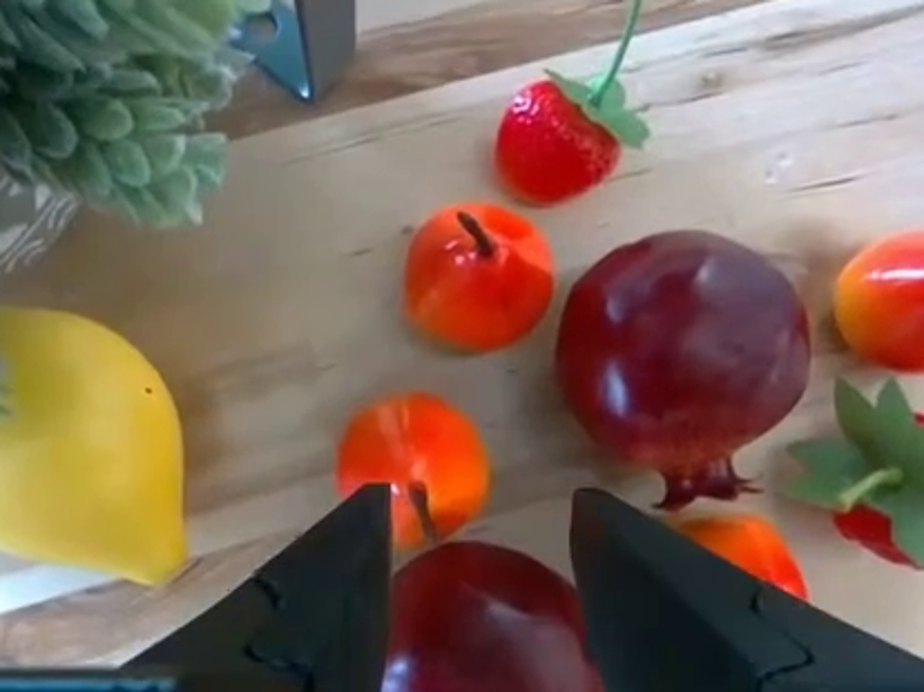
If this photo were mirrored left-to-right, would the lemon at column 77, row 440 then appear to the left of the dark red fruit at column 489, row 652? No.
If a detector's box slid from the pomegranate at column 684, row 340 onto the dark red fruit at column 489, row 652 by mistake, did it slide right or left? Left.
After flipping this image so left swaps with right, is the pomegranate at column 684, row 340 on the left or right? Left.
